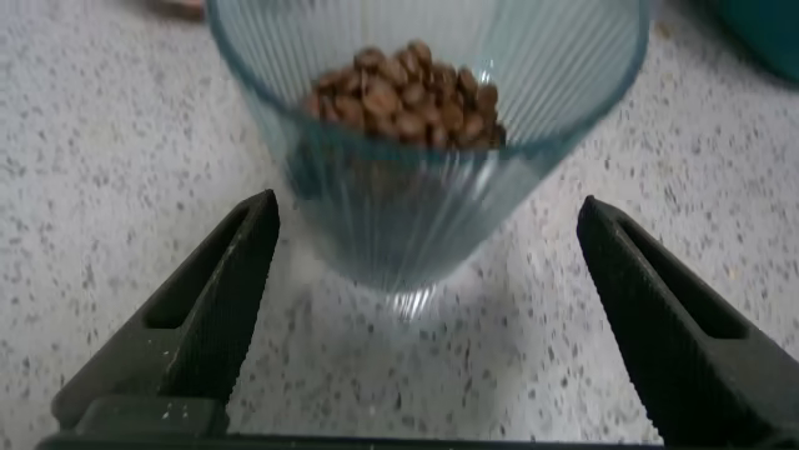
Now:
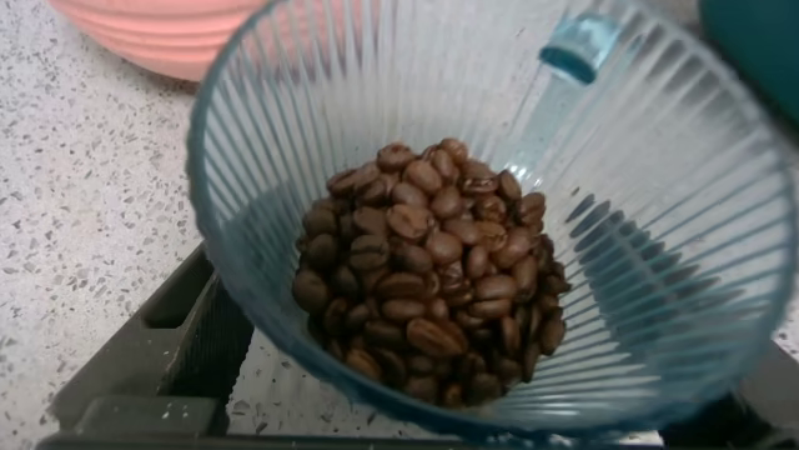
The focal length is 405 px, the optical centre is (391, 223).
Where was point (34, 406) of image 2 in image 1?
[77, 273]
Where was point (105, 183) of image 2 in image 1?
[116, 98]
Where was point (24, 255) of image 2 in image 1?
[52, 158]
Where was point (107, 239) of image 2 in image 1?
[123, 144]
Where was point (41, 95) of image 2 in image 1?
[48, 21]
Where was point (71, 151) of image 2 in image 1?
[83, 71]
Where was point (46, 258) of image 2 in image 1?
[71, 160]
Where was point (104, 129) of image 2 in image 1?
[110, 51]
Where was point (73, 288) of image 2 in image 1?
[97, 184]
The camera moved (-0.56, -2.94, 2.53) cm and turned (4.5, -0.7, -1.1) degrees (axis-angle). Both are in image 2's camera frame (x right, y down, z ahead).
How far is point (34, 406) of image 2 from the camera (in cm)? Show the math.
Match in image 1: (77, 273)
Lens distortion: small
Corrected for the turn = (77, 273) rotated by (-4.5, 0.7, 1.1) degrees = (80, 299)
Shift in y = 299 − 406 = -107 px
Pixels from centre = 299 − 223 = 76 px
Depth = (focal length × move down − pixels from centre × move ahead) ÷ shift = (405 × (-2.94) − 76 × 2.53) ÷ (-107) = (-1190.7 − 192.28) ÷ (-107) = -1382.98 ÷ (-107) = 12.9 cm
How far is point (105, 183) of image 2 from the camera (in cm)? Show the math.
Match in image 1: (116, 98)
Lens distortion: small
Corrected for the turn = (116, 98) rotated by (-4.5, 0.7, 1.1) degrees = (131, 128)
Shift in y = 128 − 183 = -55 px
Pixels from centre = 128 − 223 = -95 px
Depth = (focal length × move down − pixels from centre × move ahead) ÷ shift = (405 × (-2.94) − (-95) × 2.53) ÷ (-55) = (-1190.7 − (-240.35)) ÷ (-55) = -950.35 ÷ (-55) = 17.3 cm
